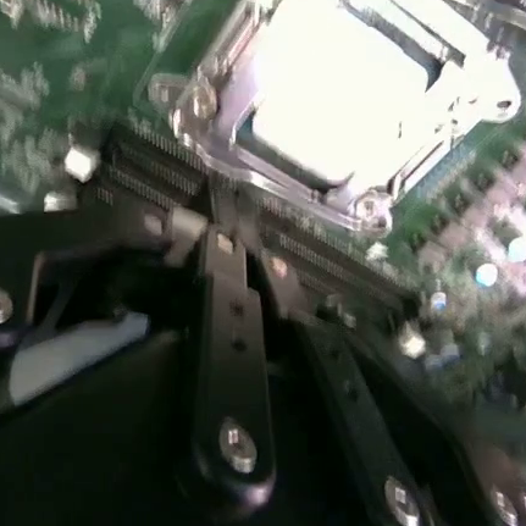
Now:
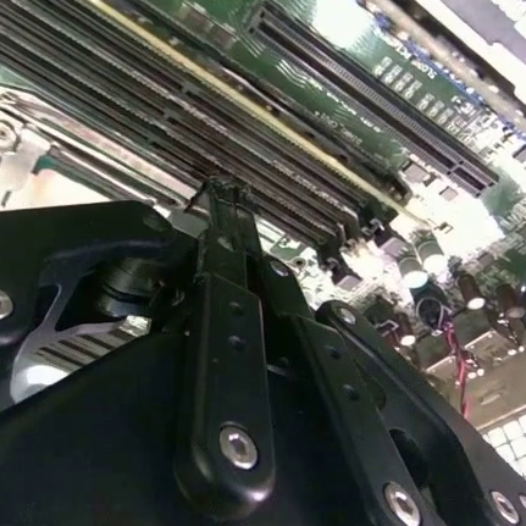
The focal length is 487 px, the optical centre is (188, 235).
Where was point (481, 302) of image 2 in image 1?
out of view
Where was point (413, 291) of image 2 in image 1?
out of view
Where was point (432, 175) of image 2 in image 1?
out of view
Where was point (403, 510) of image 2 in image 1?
on the gripper
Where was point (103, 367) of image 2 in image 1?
on the gripper
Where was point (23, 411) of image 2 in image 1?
on the gripper
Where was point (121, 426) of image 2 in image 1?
on the gripper
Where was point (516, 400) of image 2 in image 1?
out of view
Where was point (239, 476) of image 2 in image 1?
on the gripper
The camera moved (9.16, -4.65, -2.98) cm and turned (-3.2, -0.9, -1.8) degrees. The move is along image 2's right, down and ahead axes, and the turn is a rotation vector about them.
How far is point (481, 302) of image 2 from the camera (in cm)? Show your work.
In image 1: out of view, so can't triangulate
Depth: about 17.2 cm
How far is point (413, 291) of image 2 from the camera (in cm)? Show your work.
In image 1: out of view, so can't triangulate
Depth: about 18.5 cm
